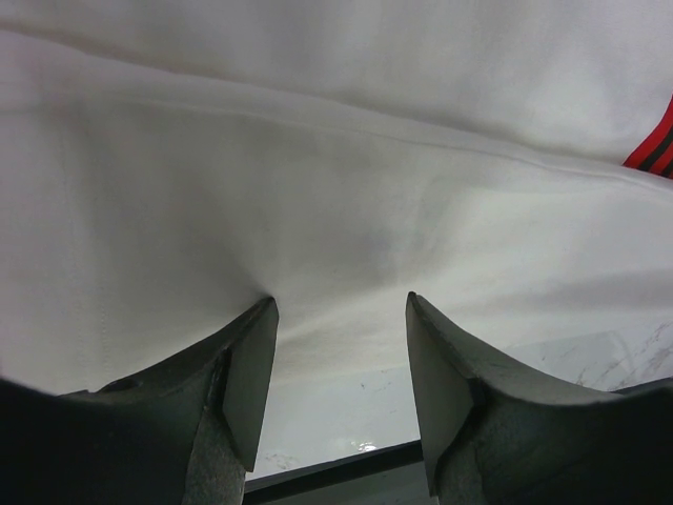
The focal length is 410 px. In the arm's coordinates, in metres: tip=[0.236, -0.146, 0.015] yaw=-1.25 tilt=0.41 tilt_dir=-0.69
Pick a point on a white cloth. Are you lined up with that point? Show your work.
White cloth: at (174, 194)
Where the gripper would land: (328, 287)
Gap right in the image ~ -0.044 m
Gap up in the image ~ 0.051 m
Image right, in the arm's axes = (cos(yaw), sin(yaw)) = (cos(-1.25), sin(-1.25)) = (0.315, -0.949)
Image up, in the arm's axes = (-sin(yaw), cos(yaw)) = (0.949, 0.315)
Move = gap right * image right + gap up * image up = -0.044 * (0.315, -0.949) + 0.051 * (0.949, 0.315) = (0.035, 0.058) m
Target = tip + move = (0.236, -0.146) + (0.035, 0.058) = (0.271, -0.088) m
Length of the move = sqrt(0.035**2 + 0.058**2) = 0.068 m
Lined up (within 0.02 m)? 0.068 >= 0.02, so no
